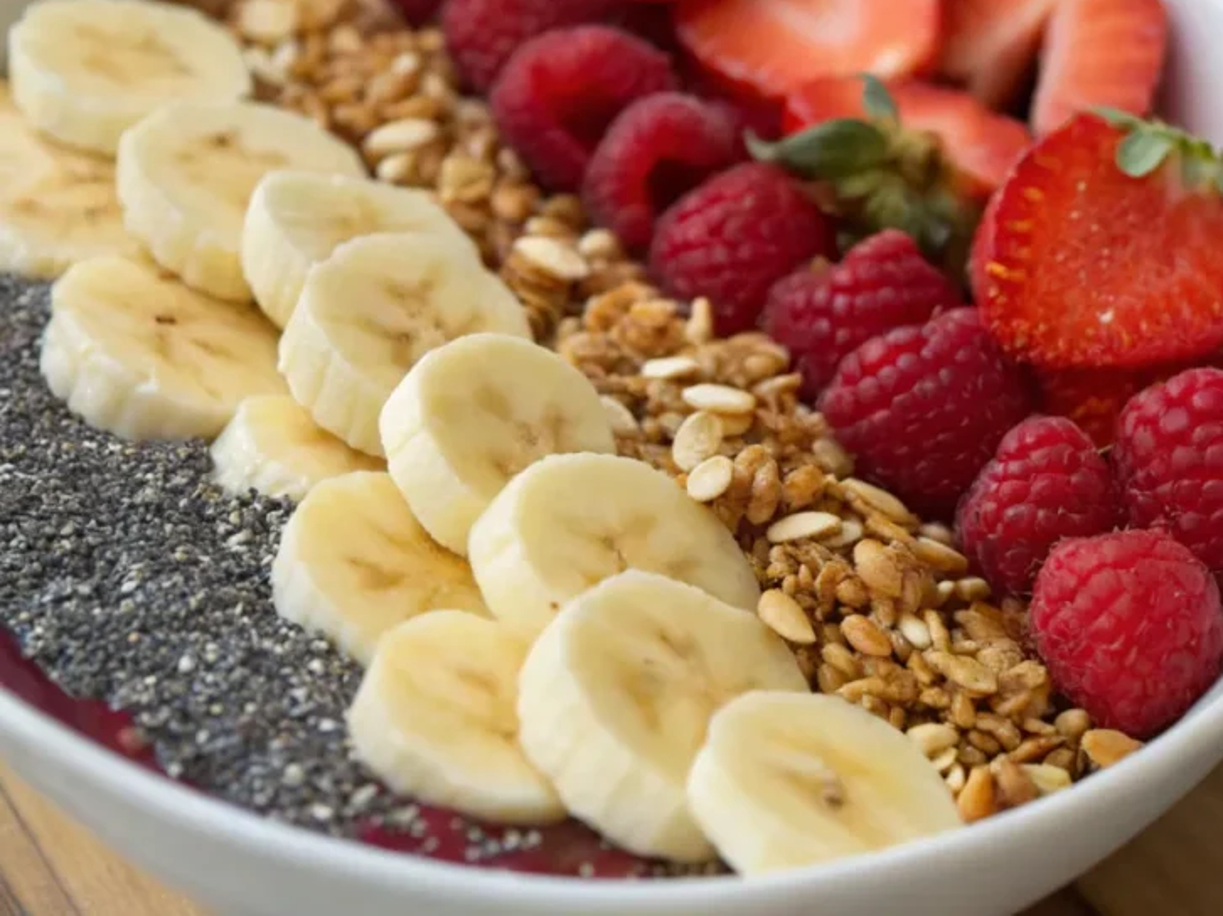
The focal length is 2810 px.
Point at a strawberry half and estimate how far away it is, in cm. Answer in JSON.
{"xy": [1124, 248], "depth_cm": 33.5}
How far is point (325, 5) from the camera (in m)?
0.384
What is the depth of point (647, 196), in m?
0.363
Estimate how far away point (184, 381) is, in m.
0.322
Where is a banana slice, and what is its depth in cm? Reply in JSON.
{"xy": [640, 701], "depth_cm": 28.4}
